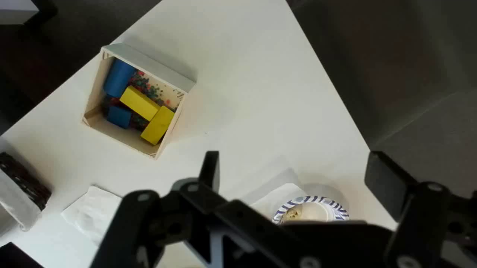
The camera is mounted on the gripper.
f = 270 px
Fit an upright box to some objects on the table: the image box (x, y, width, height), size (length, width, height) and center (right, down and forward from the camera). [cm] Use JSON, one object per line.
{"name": "wooden box", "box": [82, 43, 113, 116], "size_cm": [14.6, 13.6, 5.5], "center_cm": [-16.3, -5.2, 44.6]}

